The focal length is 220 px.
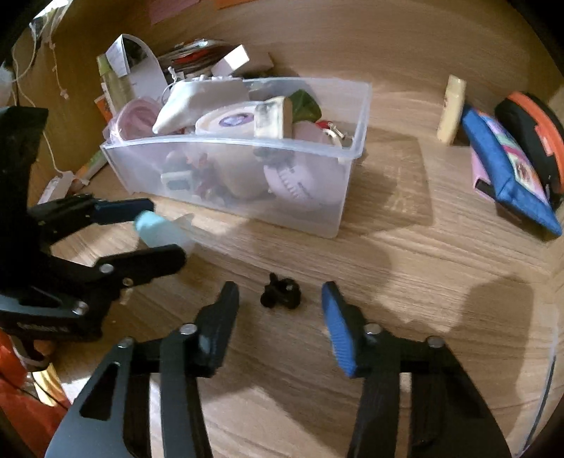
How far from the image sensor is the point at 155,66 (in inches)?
8.30

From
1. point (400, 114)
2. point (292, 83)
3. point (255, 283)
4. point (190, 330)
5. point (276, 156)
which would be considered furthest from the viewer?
point (400, 114)

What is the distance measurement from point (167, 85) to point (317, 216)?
0.31 metres

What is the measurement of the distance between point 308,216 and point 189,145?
0.305 ft

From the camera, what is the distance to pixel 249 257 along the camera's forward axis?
0.15m

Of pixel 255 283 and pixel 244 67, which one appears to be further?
pixel 244 67

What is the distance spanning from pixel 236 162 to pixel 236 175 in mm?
12

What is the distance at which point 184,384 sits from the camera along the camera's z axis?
0.157ft

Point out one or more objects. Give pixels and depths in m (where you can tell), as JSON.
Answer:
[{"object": "cream tube", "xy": [451, 109]}, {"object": "bin", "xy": [246, 168], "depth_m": 0.128}, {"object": "small black hair clip", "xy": [280, 292], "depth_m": 0.118}, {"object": "blue pouch", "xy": [507, 173]}]

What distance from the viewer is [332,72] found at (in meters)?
0.26

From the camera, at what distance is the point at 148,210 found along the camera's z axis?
0.524ft

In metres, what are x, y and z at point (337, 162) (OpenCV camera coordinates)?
(0.029, -0.035, 0.100)

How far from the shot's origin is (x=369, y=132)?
247 millimetres

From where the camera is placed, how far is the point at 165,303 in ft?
0.43

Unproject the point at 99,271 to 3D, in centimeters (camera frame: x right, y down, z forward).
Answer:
(-8.4, 1.8, 7.6)

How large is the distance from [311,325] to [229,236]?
89 mm

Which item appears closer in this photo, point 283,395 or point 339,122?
point 283,395

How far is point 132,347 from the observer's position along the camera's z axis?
59mm
